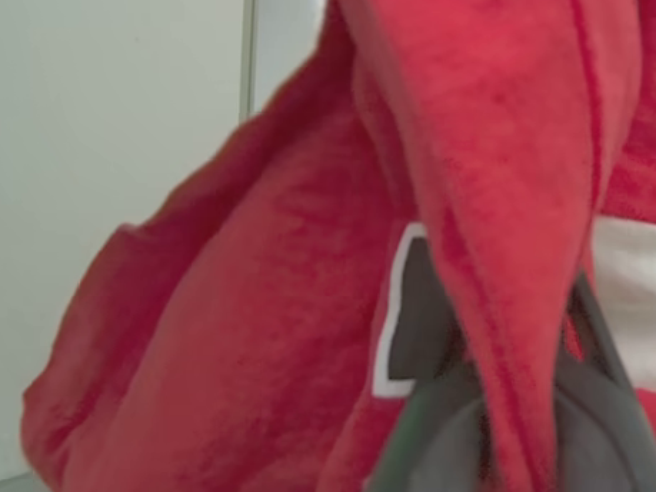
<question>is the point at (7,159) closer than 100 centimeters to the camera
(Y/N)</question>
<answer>Y.</answer>
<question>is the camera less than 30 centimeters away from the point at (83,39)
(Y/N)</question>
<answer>N.</answer>
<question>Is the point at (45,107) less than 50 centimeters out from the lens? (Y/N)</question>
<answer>N.</answer>
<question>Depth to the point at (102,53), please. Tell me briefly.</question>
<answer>70.4 centimeters, roughly.</answer>
